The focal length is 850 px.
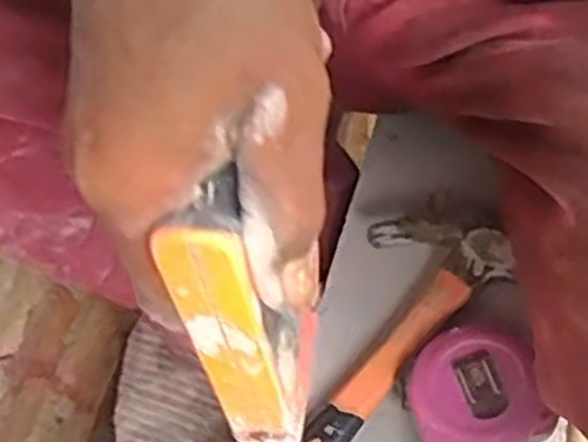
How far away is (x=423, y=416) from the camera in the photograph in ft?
1.461

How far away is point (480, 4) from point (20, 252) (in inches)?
12.97

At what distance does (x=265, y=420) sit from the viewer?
11.73 inches

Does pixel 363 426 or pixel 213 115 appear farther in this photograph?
pixel 363 426

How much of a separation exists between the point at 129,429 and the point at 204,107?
15.48 inches

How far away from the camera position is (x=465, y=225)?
1.675 ft

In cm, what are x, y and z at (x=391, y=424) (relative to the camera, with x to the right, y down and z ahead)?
(5.6, 11.7, 47.8)

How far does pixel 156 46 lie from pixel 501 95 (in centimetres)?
11.1

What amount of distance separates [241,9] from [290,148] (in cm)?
3.7

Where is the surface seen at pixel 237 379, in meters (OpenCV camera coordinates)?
(-0.017, 0.051, 0.278)

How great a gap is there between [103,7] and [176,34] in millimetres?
21

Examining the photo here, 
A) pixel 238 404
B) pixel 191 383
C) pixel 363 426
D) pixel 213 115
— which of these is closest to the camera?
pixel 213 115

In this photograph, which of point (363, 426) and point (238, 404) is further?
point (363, 426)

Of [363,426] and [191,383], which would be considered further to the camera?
[191,383]

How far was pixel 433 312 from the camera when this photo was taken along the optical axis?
49.3 cm

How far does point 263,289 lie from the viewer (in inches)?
9.65

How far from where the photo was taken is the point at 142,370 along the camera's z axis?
592 millimetres

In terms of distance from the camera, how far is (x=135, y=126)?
22.7 cm

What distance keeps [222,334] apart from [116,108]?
0.238 feet

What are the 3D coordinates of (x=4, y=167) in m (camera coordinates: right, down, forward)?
(-0.126, -0.023, 0.413)

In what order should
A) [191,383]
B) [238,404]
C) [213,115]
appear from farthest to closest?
[191,383] > [238,404] > [213,115]

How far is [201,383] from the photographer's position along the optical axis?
22.80 inches

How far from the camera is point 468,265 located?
0.498 meters
